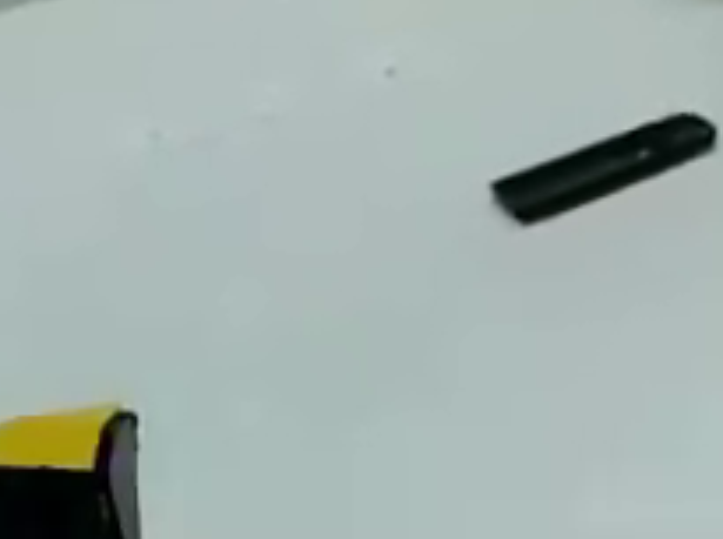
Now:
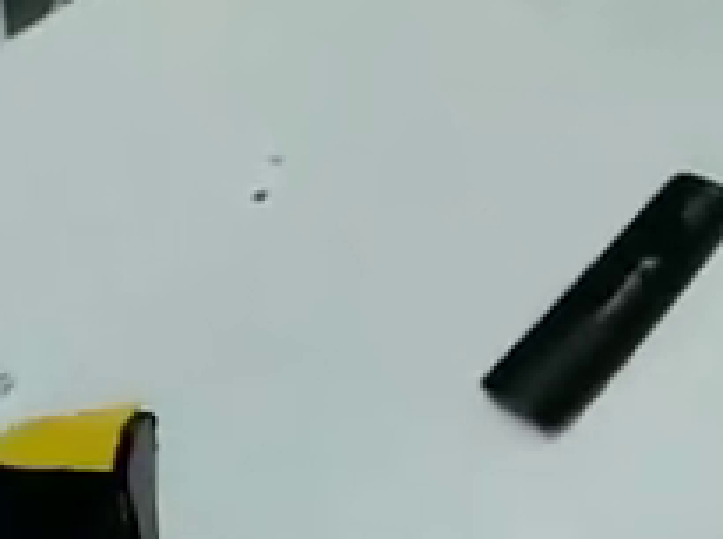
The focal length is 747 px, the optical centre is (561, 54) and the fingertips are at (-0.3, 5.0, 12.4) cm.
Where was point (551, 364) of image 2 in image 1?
[541, 191]
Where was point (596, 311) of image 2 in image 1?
[588, 168]
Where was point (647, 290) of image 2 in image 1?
[631, 168]
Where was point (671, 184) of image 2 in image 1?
[676, 117]
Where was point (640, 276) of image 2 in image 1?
[631, 159]
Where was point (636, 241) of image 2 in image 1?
[639, 140]
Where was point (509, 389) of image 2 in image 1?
[505, 192]
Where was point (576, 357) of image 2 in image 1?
[561, 187]
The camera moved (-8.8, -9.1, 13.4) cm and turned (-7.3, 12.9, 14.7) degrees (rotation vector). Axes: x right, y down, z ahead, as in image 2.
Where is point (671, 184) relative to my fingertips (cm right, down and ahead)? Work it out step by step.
Same point in image 1: (676, 117)
Lens distortion: small
With the camera's turn undone = (676, 117) rotated by (7.3, -12.9, -14.7) degrees = (508, 13)
Disparity in y = 13 - 184 = -171 px
Pixels from centre = 13 - 54 = -41 px
Depth = (focal length * move down - pixels from centre * move ahead) / disparity = (747 * (-9.1) - (-41) * 13.4) / (-171) = (-6797.7 - (-549.4)) / (-171) = -6248.3 / (-171) = 36.5 cm
Right of the camera ~ 5.5 cm
Down from the camera ~ 6.5 cm
Offset = (right, down, depth) - fingertips = (5.5, 6.5, 36.5) - (-0.3, 5.0, 12.4) = (5.8, 1.5, 24.1) cm
Between the fingers? no
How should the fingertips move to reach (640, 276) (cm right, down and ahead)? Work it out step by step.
Same point in image 1: (631, 159)
Lens distortion: small
With the camera's turn undone = (631, 159) rotated by (7.3, -12.9, -14.7) degrees = (476, 64)
Disparity in y = 64 - 276 = -212 px
Pixels from centre = 64 - 54 = 10 px
Depth = (focal length * move down - pixels from centre * move ahead) / disparity = (747 * (-9.1) - 10 * 13.4) / (-212) = (-6797.7 - 134) / (-212) = -6931.7 / (-212) = 32.7 cm
Right of the camera ~ 3.6 cm
Down from the camera ~ 10.1 cm
Offset = (right, down, depth) - fingertips = (3.6, 10.1, 32.7) - (-0.3, 5.0, 12.4) = (3.9, 5.1, 20.3) cm
Between the fingers? no
